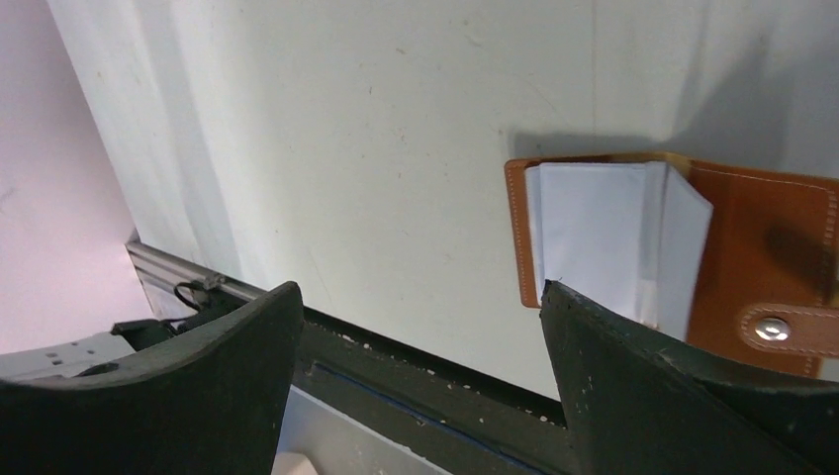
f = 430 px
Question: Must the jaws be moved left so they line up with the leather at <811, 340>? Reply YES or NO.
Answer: NO

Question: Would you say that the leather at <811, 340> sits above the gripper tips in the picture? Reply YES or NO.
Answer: NO

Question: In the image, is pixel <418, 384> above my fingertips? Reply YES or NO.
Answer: NO

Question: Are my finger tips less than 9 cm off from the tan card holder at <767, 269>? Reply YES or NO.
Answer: NO

